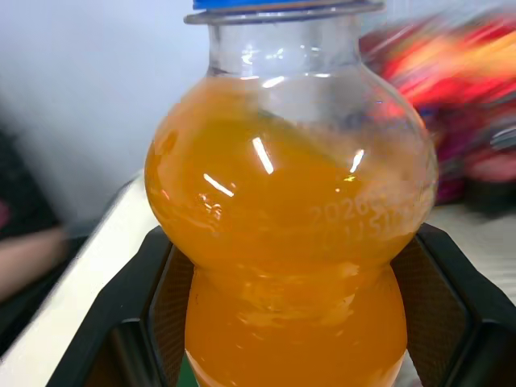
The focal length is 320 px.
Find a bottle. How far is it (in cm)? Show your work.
Position in the image: (278, 301)
Edge pixels: (147, 193), (434, 193)
Span in the image = 434 - 147 = 287 px
Physical span ≈ 6.0 cm
Depth = focal length * physical span / span in the image = 320 * 6.0 / 287 = 6.7 cm
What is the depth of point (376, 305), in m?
0.073
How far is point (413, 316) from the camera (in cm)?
7.5
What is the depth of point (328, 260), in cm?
6.2
